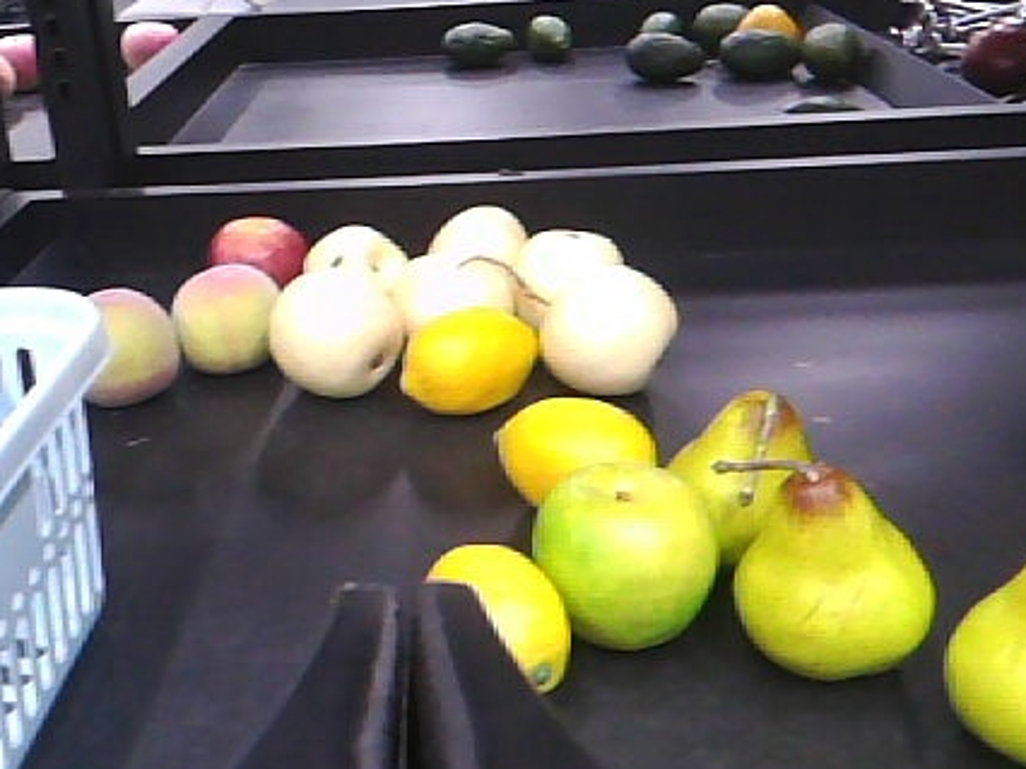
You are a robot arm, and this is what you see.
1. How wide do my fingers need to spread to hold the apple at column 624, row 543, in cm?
approx. 7.1 cm
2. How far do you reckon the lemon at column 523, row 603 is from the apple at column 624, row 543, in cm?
approx. 5.1 cm
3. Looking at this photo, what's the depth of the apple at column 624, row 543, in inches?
approx. 19.6 in
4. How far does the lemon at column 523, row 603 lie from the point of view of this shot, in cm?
approx. 48.8 cm
